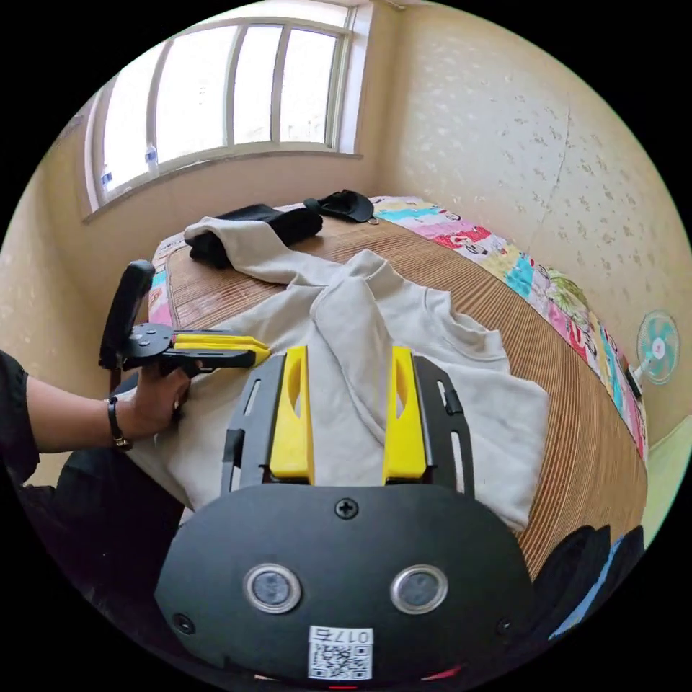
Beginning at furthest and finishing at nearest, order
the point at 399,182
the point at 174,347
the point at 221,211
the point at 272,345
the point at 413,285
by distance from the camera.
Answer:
1. the point at 399,182
2. the point at 221,211
3. the point at 413,285
4. the point at 272,345
5. the point at 174,347

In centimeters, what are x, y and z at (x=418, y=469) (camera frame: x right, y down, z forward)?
(2.4, 4.0, 6.0)

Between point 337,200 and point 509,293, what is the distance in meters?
0.936

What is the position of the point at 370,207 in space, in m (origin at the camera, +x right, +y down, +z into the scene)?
(0.112, -0.734, 0.857)

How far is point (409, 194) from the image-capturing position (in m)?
1.500

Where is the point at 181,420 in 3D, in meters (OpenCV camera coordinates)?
(-0.270, 0.108, 0.251)

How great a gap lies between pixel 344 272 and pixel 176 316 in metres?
0.430

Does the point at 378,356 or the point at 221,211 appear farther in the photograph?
the point at 221,211

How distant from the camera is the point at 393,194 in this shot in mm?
1615

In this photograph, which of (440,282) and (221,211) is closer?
(440,282)

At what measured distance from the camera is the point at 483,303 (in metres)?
0.542

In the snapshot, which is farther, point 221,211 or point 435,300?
point 221,211

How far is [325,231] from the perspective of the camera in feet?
2.421

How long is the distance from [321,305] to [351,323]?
0.248 feet

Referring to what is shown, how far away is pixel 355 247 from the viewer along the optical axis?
655 millimetres

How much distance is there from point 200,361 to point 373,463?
0.279 metres

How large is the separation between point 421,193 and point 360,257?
1.639 meters

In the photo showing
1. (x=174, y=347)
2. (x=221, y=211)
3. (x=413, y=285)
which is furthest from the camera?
(x=221, y=211)

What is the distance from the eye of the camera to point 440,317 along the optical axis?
0.416 metres

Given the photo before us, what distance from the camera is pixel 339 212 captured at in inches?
32.26

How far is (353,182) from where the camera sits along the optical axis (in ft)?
4.884

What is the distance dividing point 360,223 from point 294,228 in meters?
0.395

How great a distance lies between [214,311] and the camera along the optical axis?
0.398m
